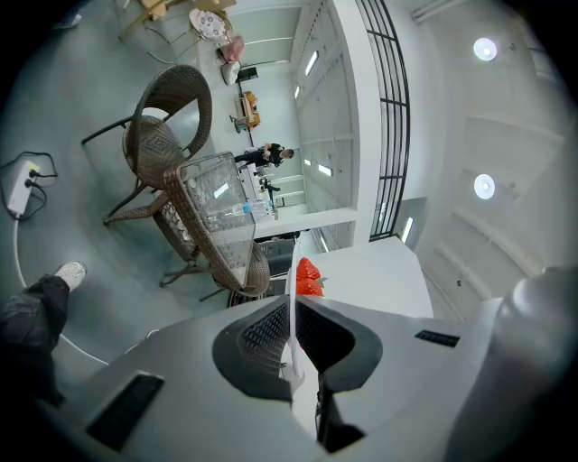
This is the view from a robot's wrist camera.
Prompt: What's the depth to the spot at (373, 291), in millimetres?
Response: It's roughly 2036 mm from the lens.

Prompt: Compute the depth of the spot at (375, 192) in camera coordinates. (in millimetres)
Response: Maybe 2304 mm.

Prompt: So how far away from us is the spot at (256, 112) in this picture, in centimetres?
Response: That's 477.8 cm.

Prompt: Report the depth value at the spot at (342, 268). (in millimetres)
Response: Roughly 2553 mm.

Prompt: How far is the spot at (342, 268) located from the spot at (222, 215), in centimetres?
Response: 252.2 cm

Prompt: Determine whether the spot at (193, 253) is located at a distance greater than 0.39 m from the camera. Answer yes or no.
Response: Yes

